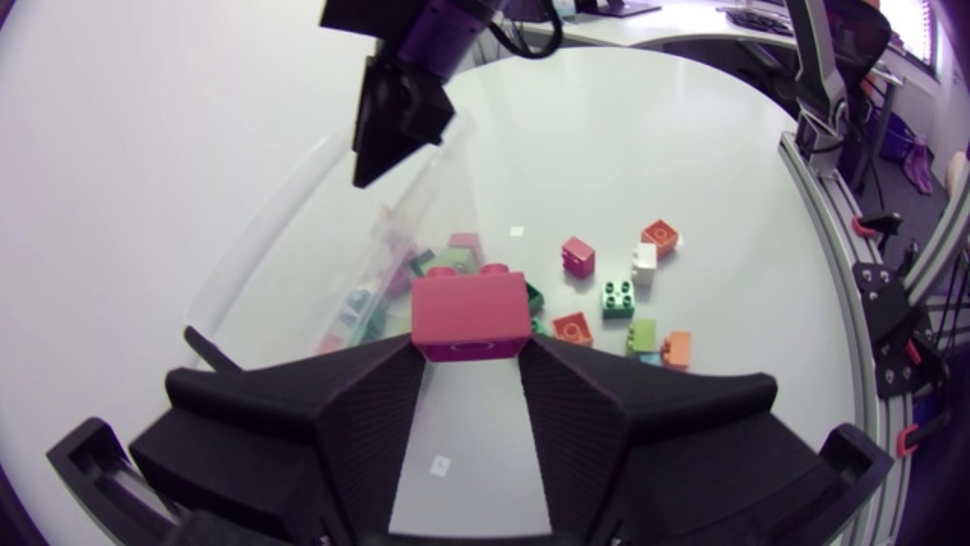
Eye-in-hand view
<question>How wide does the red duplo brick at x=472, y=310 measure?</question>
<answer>The breadth of the red duplo brick at x=472, y=310 is about 3 centimetres.</answer>
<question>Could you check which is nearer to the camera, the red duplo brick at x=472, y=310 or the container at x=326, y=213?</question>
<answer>The red duplo brick at x=472, y=310 and the container at x=326, y=213 differ in depth, and the closer of them is the red duplo brick.</answer>
